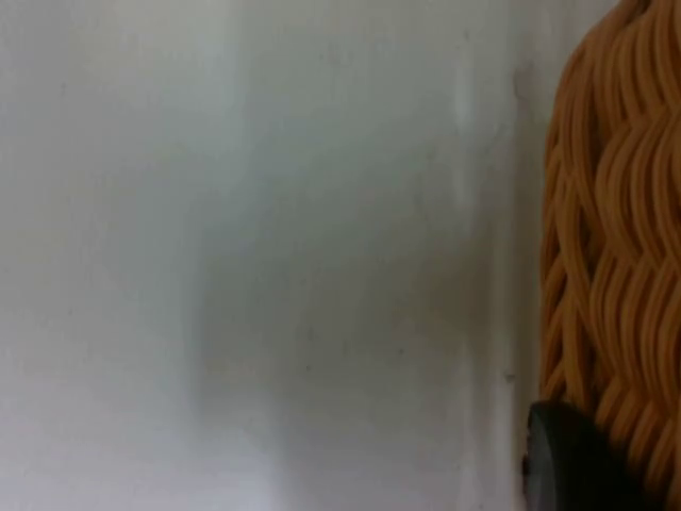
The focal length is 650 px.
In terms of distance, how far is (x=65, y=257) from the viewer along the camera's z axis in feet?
0.42

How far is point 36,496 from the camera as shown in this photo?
0.13 m

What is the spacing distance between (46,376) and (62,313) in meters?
0.01

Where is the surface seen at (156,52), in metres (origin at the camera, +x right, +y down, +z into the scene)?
(-0.037, -0.043, 0.130)

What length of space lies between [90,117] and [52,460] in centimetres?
6.7

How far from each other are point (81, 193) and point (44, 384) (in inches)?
1.49

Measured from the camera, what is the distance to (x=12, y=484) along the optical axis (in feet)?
0.41

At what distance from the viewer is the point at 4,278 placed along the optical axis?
0.405 feet

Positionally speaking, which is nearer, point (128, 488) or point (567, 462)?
point (567, 462)

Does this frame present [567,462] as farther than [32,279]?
No

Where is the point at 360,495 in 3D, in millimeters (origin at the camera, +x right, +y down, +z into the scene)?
(4, 53, 151)

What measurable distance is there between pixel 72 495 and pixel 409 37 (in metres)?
0.12

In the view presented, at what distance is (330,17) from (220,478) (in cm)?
10.2

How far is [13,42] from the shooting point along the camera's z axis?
0.393 feet

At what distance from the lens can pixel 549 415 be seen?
0.354ft

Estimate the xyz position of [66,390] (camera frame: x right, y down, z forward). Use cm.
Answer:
(-5.4, 2.4, 12.9)

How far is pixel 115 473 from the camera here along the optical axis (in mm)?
133

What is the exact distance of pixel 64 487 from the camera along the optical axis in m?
0.13

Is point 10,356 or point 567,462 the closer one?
point 567,462

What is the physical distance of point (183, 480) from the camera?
0.14 m
